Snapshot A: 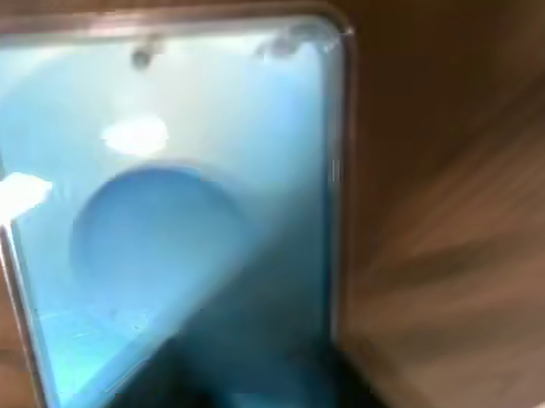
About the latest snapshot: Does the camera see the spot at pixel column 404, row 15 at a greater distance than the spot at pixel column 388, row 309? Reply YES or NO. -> NO
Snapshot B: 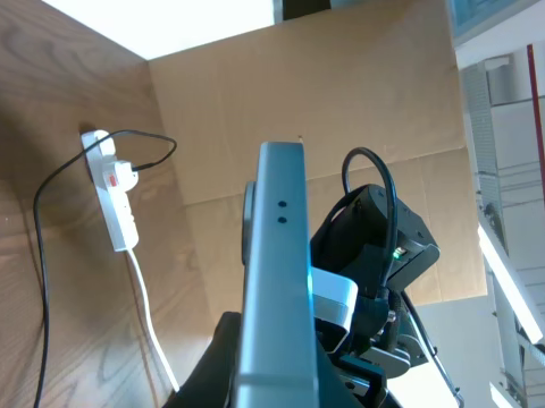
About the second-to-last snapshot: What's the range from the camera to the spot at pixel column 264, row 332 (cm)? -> about 8.8 cm
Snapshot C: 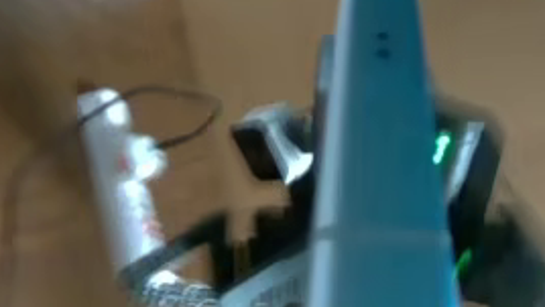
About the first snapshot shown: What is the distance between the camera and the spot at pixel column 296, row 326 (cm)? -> about 8.9 cm
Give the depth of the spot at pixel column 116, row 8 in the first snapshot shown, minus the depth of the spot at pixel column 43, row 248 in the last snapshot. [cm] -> -45.3 cm
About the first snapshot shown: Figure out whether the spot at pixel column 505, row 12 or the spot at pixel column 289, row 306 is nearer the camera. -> the spot at pixel column 289, row 306
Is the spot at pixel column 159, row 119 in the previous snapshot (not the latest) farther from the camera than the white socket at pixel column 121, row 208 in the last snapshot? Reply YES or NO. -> YES
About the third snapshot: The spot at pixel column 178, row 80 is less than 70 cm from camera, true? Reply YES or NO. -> NO
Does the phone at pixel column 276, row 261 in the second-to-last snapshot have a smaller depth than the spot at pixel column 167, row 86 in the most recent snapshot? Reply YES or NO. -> YES
